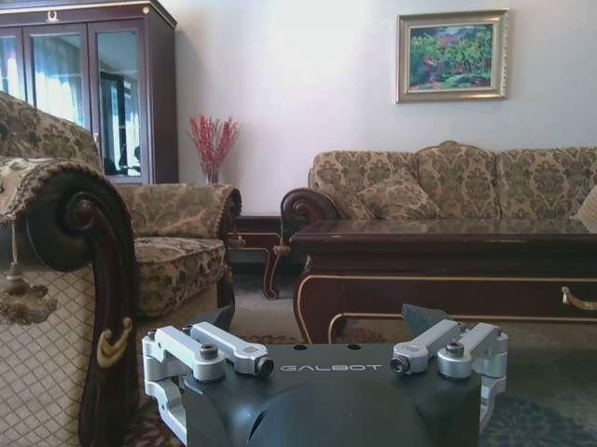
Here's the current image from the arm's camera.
The depth of pixel (414, 44) is 2.8 metres.
The depth of pixel (186, 136) is 3.1 metres.
The distance from the camera to pixel (136, 260) is 0.9 metres.
From the camera's viewpoint, the farther of pixel (357, 217) and pixel (394, 101) is pixel (394, 101).
